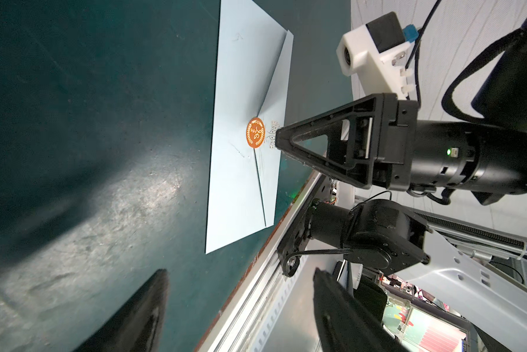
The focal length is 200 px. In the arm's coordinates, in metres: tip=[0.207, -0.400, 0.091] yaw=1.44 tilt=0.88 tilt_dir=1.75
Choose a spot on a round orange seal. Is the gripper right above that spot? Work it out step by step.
Round orange seal: pixel (256, 130)
Spot straight below the gripper: (160, 224)
Error right in the picture ≈ 0.113 m
Error up in the picture ≈ 0.061 m
Picture right, in the arm's axes = (cos(yaw), sin(yaw)) = (cos(1.44), sin(1.44)) = (0.130, 0.991)
Picture up, in the arm's axes = (-sin(yaw), cos(yaw)) = (-0.991, 0.130)
Move = error right × picture right + error up × picture up = 0.113 × (0.130, 0.991) + 0.061 × (-0.991, 0.130) = (-0.046, 0.120) m
Goal = tip + move = (0.207, -0.400) + (-0.046, 0.120) = (0.161, -0.280) m
Length of the move = √((-0.046)² + 0.120²) = 0.129 m
Lined up (within 0.02 m)? 0.129 ≥ 0.02, so no
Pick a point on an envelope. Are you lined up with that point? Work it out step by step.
Envelope: pixel (254, 42)
Spot straight below the gripper: (160, 224)
Error right in the picture ≈ 0.107 m
Error up in the picture ≈ 0.140 m
Picture right, in the arm's axes = (cos(yaw), sin(yaw)) = (cos(1.44), sin(1.44)) = (0.130, 0.991)
Picture up, in the arm's axes = (-sin(yaw), cos(yaw)) = (-0.991, 0.130)
Move = error right × picture right + error up × picture up = 0.107 × (0.130, 0.991) + 0.140 × (-0.991, 0.130) = (-0.125, 0.124) m
Goal = tip + move = (0.207, -0.400) + (-0.125, 0.124) = (0.082, -0.276) m
Length of the move = √((-0.125)² + 0.124²) = 0.176 m
Lined up (within 0.02 m)? 0.176 ≥ 0.02, so no
